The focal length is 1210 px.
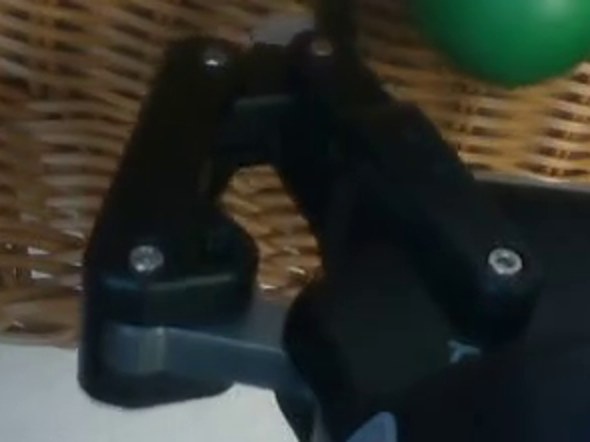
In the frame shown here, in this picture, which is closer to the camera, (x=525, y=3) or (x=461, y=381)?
(x=461, y=381)

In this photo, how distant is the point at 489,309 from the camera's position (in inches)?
5.36

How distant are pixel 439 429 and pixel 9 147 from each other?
0.171 meters

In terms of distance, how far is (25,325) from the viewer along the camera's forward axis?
0.247 m

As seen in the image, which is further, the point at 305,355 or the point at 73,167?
the point at 73,167

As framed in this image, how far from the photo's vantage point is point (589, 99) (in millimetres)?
301

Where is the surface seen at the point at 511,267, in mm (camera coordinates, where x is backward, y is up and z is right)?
(-139, -5, 25)

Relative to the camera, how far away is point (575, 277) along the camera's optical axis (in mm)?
143

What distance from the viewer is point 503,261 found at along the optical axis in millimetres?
140

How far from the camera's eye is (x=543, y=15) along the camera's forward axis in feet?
0.719

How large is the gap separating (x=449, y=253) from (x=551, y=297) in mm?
13

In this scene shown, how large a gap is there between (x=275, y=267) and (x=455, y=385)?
0.154 meters

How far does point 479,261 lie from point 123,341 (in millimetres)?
46

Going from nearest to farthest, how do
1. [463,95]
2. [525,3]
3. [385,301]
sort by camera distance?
[385,301] < [525,3] < [463,95]

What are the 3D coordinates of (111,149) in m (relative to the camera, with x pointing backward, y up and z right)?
(-0.276, 0.016, -0.041)

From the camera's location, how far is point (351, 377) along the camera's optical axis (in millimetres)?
134

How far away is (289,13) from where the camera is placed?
0.901ft

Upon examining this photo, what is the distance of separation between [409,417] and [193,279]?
0.040m

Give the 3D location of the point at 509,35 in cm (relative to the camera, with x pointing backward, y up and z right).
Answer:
(-22.1, 3.4, 3.9)

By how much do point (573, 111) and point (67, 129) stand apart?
12.3 cm

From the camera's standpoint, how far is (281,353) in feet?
0.499

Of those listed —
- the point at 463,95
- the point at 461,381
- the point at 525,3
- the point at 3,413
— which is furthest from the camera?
the point at 3,413
